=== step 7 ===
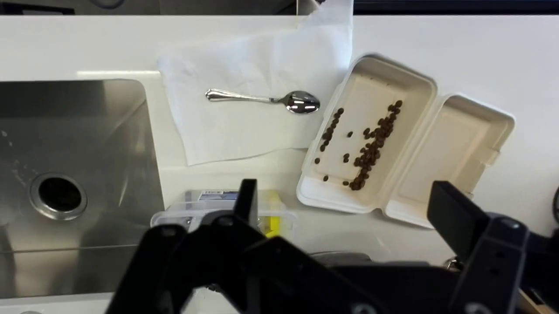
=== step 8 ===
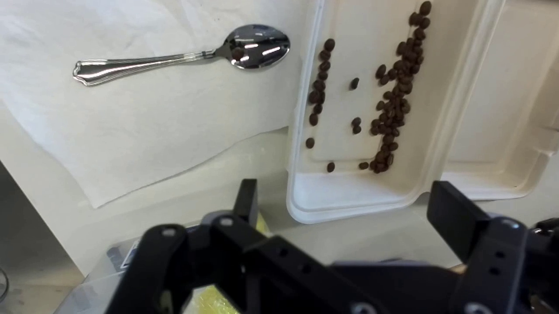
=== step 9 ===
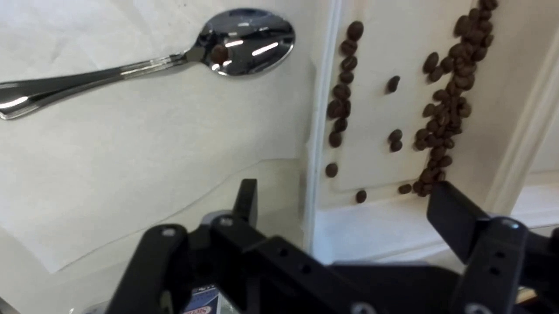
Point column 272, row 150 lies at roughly 0.22 meters from the camera.
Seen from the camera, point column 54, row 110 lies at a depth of 0.18 meters.
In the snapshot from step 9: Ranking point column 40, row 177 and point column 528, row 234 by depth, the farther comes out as point column 40, row 177.
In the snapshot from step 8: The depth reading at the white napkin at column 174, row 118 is 0.28 meters.
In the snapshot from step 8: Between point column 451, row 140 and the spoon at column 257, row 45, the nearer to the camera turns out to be the spoon at column 257, row 45.
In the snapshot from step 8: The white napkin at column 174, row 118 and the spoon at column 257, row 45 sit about 0.10 meters from each other.
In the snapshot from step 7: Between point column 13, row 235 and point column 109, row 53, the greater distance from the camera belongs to point column 13, row 235.
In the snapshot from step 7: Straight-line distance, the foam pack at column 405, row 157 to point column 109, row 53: 0.46 meters.
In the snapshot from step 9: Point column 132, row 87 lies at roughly 0.18 meters from the camera.
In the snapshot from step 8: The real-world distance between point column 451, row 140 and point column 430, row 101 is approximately 0.04 meters.
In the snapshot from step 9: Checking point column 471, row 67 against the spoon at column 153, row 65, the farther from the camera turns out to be point column 471, row 67.
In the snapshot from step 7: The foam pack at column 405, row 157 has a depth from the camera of 0.50 meters.
